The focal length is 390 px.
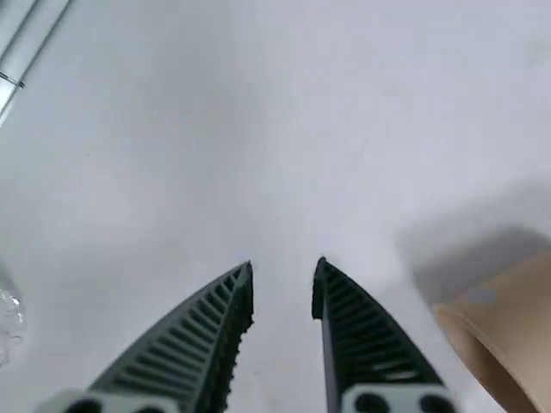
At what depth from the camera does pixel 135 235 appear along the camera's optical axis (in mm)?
264

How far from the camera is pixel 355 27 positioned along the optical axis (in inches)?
9.77

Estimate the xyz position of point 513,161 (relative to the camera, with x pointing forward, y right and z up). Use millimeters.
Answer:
(226, 138, 27)

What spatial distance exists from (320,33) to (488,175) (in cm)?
13.5

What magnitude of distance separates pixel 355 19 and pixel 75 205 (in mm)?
226

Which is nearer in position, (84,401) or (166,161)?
(84,401)

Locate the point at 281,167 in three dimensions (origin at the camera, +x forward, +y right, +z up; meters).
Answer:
(0.250, 0.004, 0.026)

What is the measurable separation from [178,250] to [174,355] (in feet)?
0.572

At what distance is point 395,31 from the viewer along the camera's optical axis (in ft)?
0.800

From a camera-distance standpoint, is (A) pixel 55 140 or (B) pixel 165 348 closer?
(B) pixel 165 348

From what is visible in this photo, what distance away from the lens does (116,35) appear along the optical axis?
0.275 metres

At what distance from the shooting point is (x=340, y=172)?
9.59 inches

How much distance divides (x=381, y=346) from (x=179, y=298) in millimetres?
187

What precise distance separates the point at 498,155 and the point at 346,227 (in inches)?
3.83

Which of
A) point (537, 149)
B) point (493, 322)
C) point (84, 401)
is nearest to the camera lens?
point (84, 401)

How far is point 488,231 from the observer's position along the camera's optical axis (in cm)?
22.6

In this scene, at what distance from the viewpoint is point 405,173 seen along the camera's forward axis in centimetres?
23.7

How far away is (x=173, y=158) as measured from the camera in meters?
0.263

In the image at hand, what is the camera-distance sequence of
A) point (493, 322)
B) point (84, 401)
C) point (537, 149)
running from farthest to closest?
point (537, 149) > point (493, 322) > point (84, 401)

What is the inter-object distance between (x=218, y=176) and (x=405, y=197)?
4.71 inches

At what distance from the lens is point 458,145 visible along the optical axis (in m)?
0.232

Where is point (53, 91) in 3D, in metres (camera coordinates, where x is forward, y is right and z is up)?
(0.282, -0.160, 0.084)
